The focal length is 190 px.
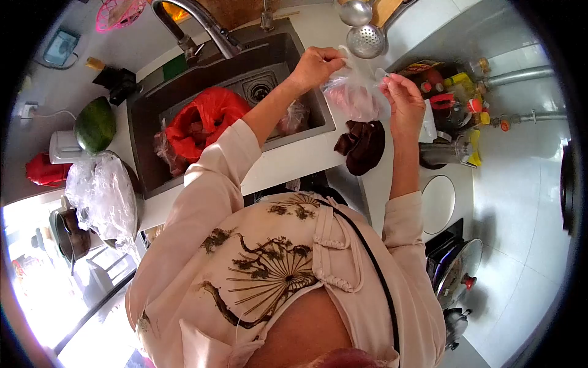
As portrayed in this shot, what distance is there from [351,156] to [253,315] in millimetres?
453

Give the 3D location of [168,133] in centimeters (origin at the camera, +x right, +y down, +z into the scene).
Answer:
(-41.9, -18.8, 52.8)

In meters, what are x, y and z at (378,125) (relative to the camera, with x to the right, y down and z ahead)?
(0.251, -0.179, 0.473)

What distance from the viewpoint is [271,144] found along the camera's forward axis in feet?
1.692

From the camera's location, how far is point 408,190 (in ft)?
0.995

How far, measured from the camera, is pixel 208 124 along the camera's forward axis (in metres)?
0.528

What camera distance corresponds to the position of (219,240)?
198mm

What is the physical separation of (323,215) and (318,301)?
0.439 ft

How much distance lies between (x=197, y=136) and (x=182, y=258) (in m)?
0.660

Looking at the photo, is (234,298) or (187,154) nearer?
(234,298)

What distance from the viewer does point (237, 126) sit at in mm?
293

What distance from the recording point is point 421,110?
0.250 m

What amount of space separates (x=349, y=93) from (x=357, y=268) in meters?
0.358

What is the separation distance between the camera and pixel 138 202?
1.580 ft

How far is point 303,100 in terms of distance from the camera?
0.614m

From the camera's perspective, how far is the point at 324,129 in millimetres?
518

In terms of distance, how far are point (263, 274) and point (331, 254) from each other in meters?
0.093

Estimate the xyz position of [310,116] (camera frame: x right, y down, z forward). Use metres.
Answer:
(0.072, -0.257, 0.637)

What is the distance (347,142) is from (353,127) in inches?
1.86
